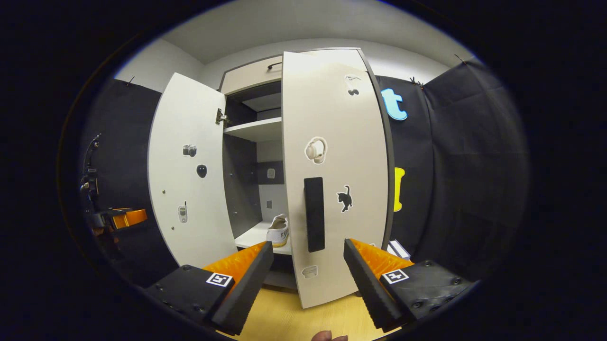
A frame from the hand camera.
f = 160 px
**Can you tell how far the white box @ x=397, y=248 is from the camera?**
Approximately 45.6 cm.

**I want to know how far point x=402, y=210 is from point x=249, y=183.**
Roughly 93.9 cm.

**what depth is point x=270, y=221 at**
Point x=270, y=221 sits about 68.9 cm away.

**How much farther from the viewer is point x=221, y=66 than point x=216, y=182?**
Looks like 67.0 cm.

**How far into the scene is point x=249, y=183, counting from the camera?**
Its depth is about 63.4 cm.

